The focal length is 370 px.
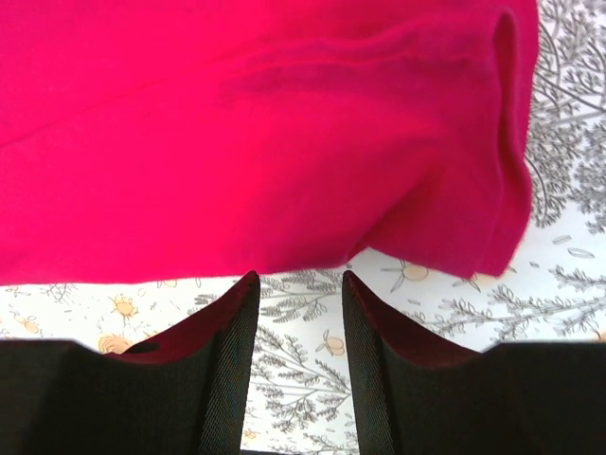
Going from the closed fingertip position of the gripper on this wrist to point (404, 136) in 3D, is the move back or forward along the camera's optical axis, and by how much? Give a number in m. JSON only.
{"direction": "back", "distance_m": 0.020}

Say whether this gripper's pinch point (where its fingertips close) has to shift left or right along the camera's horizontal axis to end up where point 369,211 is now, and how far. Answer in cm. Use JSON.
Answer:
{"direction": "right", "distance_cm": 2.7}

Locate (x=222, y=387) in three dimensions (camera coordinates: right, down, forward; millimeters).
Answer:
(-18, 34, 82)

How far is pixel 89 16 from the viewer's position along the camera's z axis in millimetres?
142

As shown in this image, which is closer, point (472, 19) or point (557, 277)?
point (472, 19)

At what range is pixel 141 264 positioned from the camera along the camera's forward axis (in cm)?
19.1

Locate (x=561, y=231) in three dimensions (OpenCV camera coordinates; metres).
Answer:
(0.099, 0.000, 0.141)

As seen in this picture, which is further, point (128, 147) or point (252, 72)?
point (128, 147)

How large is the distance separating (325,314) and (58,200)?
145mm

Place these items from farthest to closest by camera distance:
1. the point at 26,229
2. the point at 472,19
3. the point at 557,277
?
1. the point at 26,229
2. the point at 557,277
3. the point at 472,19

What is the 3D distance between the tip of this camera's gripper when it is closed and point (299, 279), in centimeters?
3.7

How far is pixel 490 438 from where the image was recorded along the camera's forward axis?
0.037 metres

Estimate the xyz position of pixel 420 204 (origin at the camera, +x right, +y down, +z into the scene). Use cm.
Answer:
(4.5, -1.0, 14.1)

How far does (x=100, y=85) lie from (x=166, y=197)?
54 millimetres

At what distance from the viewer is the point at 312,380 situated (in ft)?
0.742

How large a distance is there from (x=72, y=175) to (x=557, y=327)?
232mm

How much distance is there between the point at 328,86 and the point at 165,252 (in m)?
0.111

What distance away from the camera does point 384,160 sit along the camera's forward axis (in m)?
0.135

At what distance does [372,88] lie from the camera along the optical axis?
0.412ft

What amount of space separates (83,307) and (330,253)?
184 mm

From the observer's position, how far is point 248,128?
140 millimetres

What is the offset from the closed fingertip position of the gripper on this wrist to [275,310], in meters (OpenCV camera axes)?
(-0.014, 0.024, 0.053)

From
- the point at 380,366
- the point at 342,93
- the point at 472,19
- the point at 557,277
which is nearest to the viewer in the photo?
the point at 380,366

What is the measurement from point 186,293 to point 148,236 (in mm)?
48

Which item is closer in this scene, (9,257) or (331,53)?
(331,53)

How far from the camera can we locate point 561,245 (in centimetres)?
14.4

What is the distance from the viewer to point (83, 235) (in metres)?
0.189
